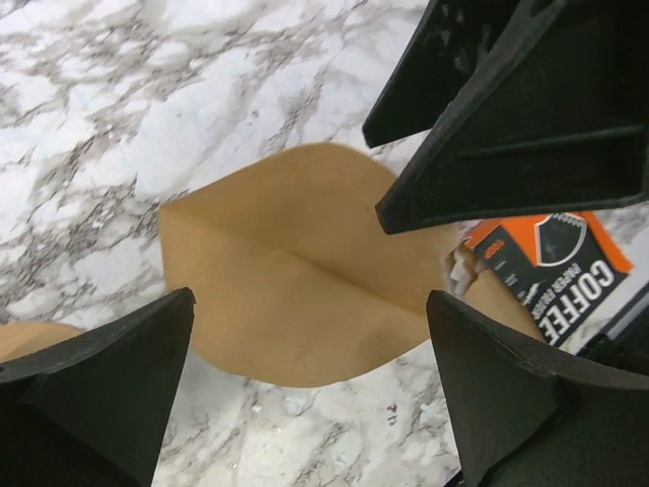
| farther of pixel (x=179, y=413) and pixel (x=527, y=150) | pixel (x=179, y=413) |
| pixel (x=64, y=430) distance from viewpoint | 7.6 centimeters |
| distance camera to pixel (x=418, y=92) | 20.0 centimeters |
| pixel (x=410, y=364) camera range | 40.5 centimeters |
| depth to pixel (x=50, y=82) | 37.1 centimeters |
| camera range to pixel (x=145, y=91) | 38.8 centimeters |
